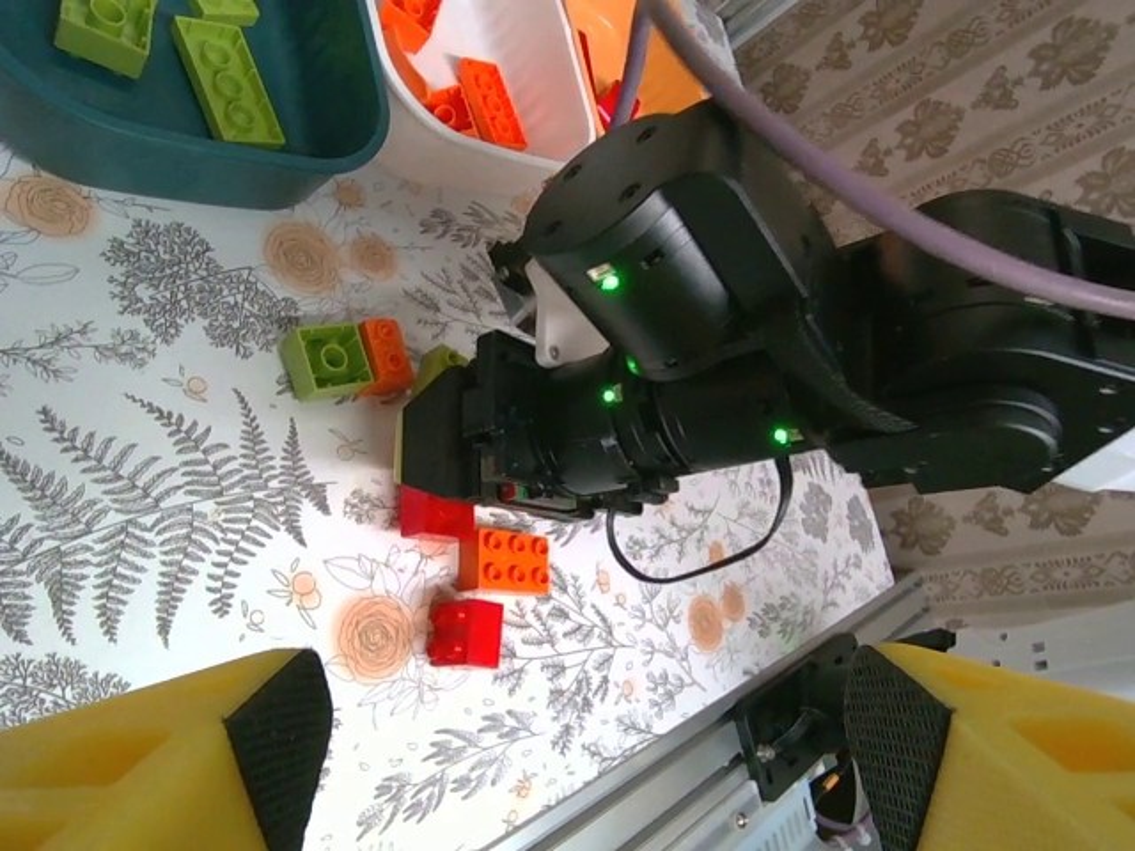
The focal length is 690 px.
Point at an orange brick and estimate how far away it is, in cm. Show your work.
Location: (502, 559)
Opposite edges: (461, 558), (549, 564)
Apparent size = sqrt((549 - 461)**2 + (564 - 558)**2) = 88 px
Actual size ~ 5.0 cm
Distance = focal length * actual size / apparent size = 690 * 5.0 / 88 = 39.2 cm
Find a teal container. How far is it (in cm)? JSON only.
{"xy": [100, 128], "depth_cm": 24.1}
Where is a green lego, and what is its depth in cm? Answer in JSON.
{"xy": [219, 62], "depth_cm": 33.2}
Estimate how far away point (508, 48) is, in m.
0.493
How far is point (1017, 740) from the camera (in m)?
0.065
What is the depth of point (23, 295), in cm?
26.6
